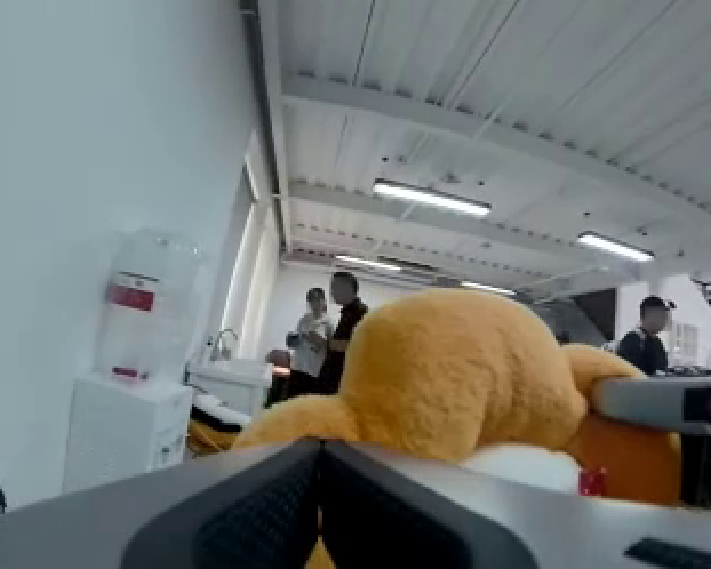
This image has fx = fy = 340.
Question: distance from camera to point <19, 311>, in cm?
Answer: 54.9cm

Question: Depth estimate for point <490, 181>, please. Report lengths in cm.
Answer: 332.9cm

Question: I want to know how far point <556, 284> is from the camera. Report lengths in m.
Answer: 5.324m

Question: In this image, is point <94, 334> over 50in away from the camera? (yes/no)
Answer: no

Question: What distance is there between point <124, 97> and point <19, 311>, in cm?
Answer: 65.6cm

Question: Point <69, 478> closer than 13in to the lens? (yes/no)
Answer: no

